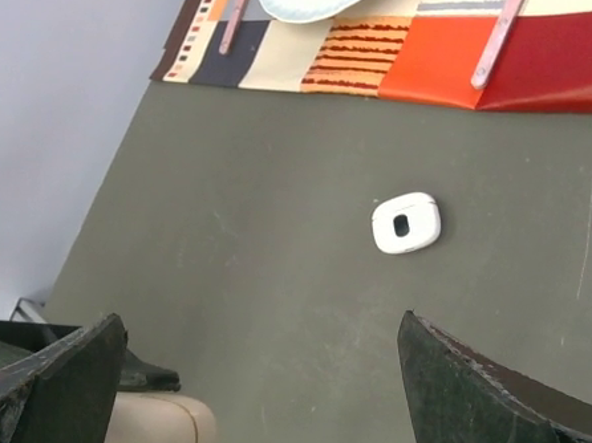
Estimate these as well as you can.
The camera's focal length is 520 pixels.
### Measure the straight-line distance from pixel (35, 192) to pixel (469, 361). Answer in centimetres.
68.8 centimetres

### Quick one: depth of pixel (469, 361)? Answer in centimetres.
10.7 centimetres

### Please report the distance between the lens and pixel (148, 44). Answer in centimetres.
73.7 centimetres

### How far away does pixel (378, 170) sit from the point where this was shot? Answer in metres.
0.467 metres

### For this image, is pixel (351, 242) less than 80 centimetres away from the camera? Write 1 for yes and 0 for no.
1

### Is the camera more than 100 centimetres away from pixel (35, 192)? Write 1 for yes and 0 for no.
0

